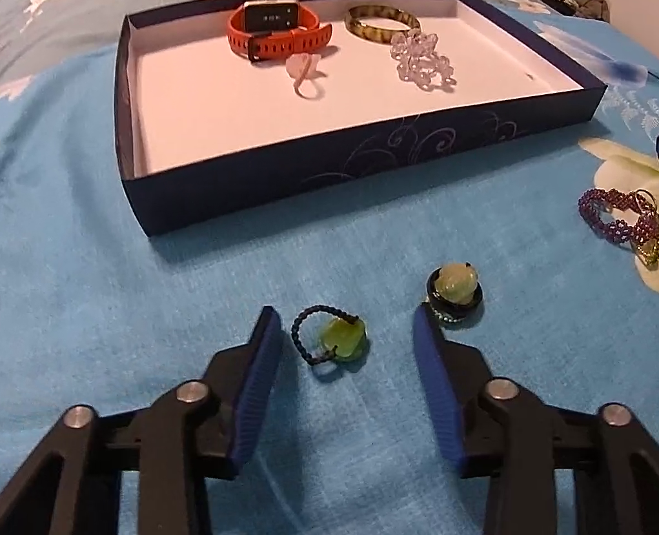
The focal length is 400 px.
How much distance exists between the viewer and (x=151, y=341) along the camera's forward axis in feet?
0.422

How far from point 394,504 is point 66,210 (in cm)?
17.8

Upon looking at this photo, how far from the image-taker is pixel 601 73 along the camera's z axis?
0.287 metres

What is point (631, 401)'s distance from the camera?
122 millimetres

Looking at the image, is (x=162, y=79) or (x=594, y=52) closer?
(x=162, y=79)

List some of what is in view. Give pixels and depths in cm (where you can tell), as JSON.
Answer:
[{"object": "black cord", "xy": [333, 341]}, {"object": "orange watch", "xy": [278, 34]}, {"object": "brown bangle", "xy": [383, 21]}, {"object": "pink ring", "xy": [307, 76]}, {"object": "clear bead bracelet", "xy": [423, 61]}, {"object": "dark blue tray", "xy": [343, 173], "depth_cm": 17.1}]

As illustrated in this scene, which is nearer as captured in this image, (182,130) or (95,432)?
(95,432)

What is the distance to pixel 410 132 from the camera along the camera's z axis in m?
0.166

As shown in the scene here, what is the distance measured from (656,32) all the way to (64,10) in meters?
1.878

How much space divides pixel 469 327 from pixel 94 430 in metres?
0.125

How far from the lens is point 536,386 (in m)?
0.128

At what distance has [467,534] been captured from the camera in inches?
3.89

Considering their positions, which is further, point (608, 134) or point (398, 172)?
point (608, 134)

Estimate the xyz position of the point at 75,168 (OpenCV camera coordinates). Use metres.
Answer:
(-0.131, -0.046, 0.169)

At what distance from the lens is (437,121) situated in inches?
6.59

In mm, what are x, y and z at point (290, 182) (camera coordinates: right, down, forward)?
(-16, -35, 162)

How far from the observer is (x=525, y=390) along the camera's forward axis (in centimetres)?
7.7

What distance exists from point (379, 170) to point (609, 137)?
189mm
